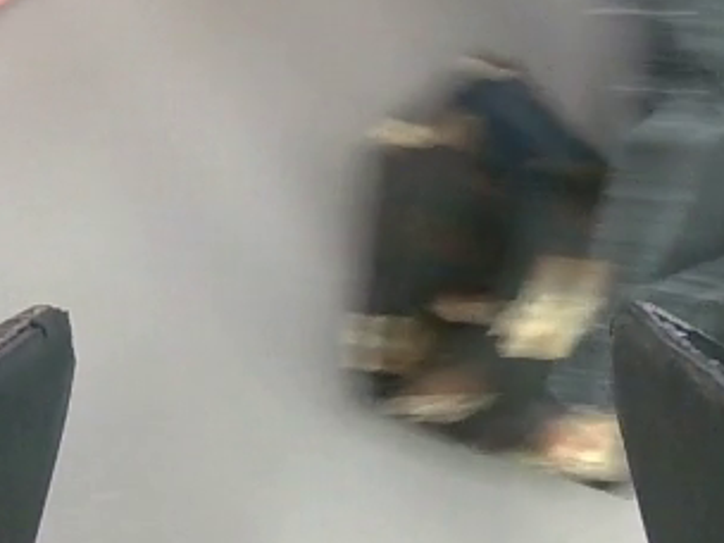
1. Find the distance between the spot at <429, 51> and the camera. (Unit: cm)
31.0 cm
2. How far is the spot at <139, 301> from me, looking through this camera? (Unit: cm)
28.0 cm
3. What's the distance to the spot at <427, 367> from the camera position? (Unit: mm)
272 mm
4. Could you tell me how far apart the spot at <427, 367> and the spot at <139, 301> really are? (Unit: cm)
8.8 cm
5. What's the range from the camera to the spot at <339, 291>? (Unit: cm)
28.8 cm
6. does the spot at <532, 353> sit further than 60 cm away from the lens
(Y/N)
N
